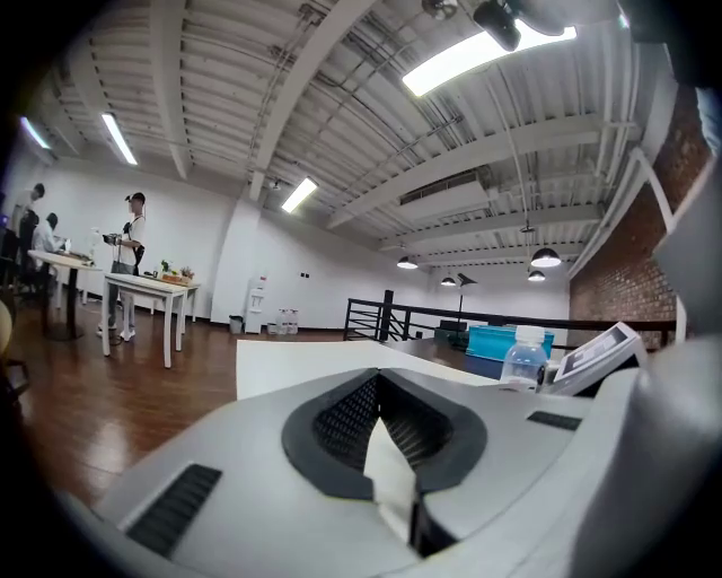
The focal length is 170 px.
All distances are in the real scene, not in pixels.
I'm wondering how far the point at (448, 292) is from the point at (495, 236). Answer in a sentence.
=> The direct distance between the point at (495, 236) and the point at (448, 292) works out to 2.3 m.
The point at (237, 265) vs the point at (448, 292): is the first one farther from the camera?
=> No
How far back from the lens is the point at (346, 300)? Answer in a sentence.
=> Along the camera's viewing axis, the point at (346, 300) is 4.6 m out.
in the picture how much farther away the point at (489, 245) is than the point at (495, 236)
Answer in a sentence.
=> The range offset of the point at (489, 245) beyond the point at (495, 236) is 0.5 m.
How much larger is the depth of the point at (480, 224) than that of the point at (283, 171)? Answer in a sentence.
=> The depth gap between the point at (283, 171) and the farther point at (480, 224) is 0.6 m.
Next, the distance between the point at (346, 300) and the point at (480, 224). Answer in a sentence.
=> The distance from the point at (346, 300) to the point at (480, 224) is 3.7 m.
